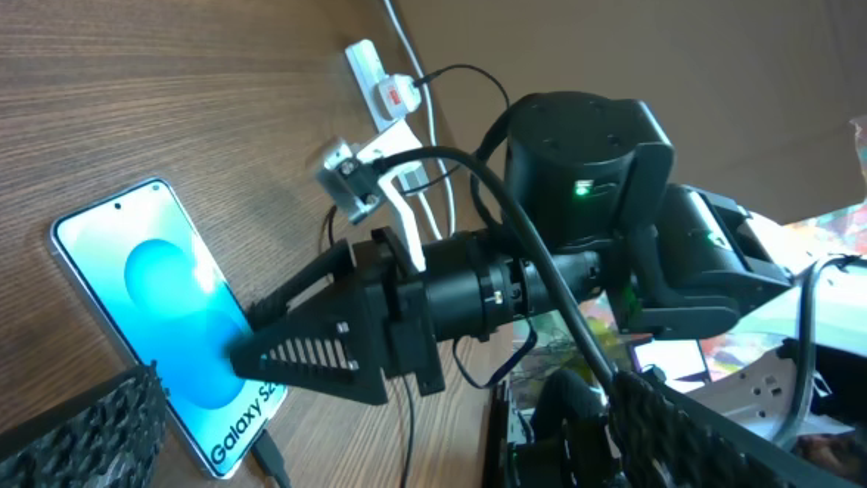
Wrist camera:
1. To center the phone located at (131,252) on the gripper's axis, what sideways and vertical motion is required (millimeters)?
125 left, then 39 down
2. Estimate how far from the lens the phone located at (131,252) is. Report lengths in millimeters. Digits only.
226
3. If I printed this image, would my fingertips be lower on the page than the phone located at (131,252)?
yes
